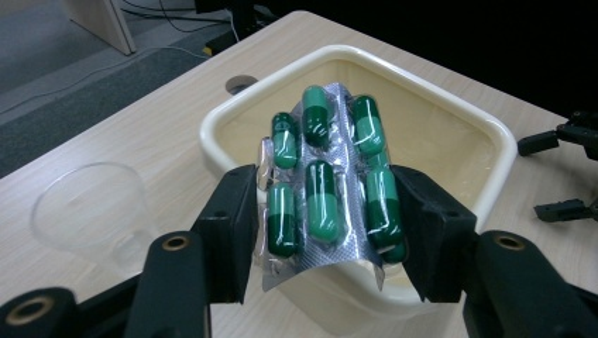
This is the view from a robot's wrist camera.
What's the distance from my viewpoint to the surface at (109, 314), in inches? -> About 2.5 inches.
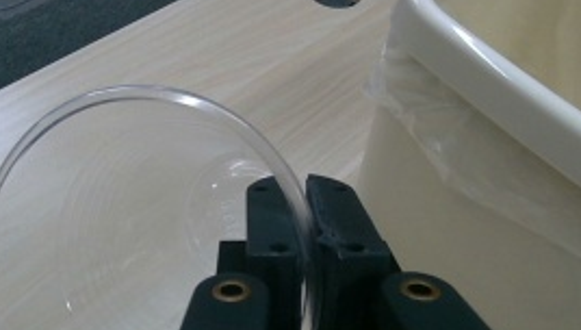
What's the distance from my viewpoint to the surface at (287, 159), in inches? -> About 12.5 inches.
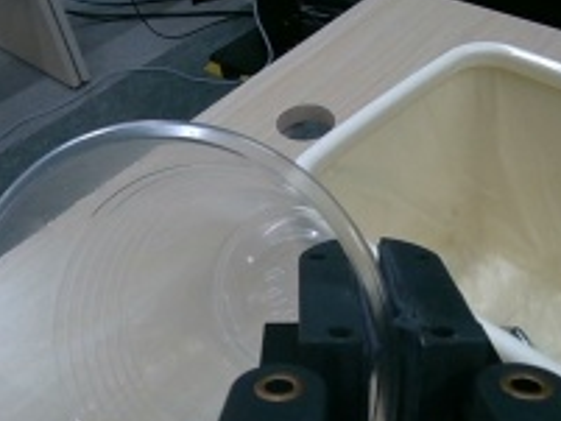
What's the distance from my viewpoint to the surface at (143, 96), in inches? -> About 68.0 inches.
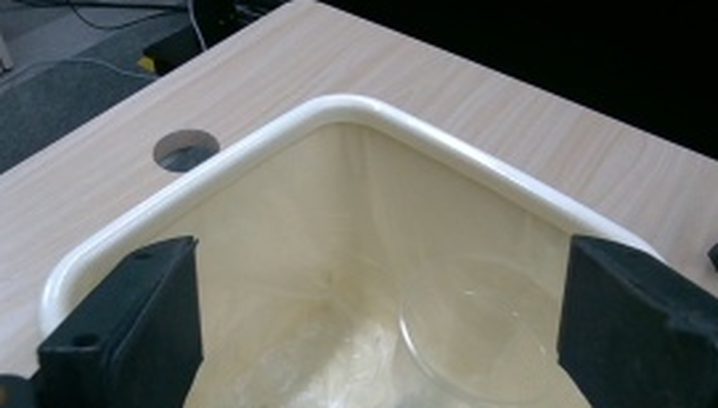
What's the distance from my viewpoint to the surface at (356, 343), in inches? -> About 12.6 inches.
